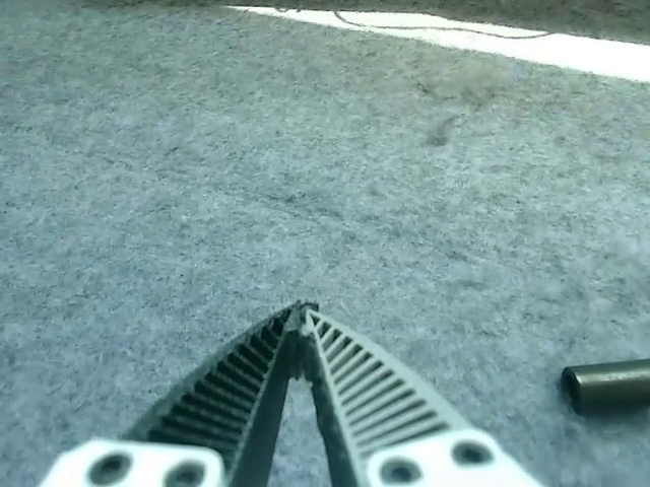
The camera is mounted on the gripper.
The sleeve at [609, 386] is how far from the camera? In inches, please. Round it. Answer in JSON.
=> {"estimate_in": 7}
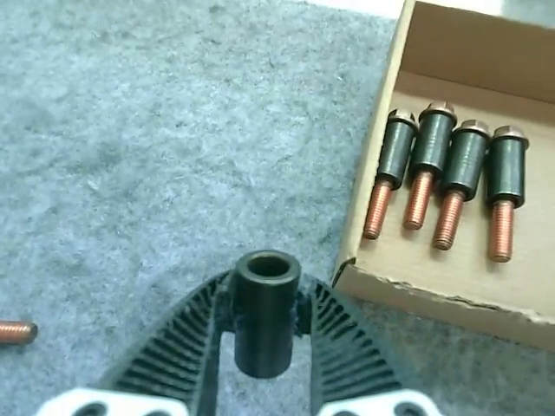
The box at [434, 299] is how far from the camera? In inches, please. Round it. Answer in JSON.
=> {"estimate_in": 6}
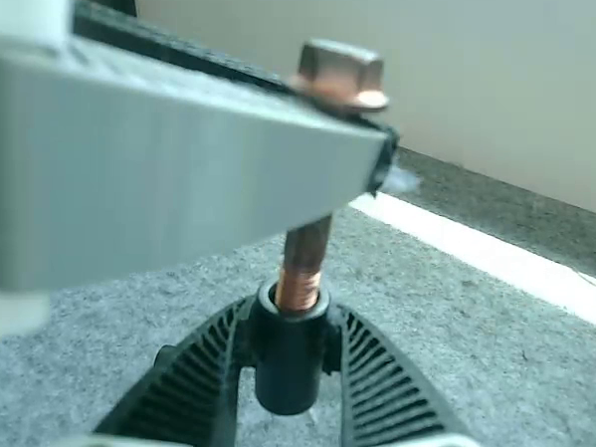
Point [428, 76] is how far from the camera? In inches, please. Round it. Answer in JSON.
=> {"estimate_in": 18}
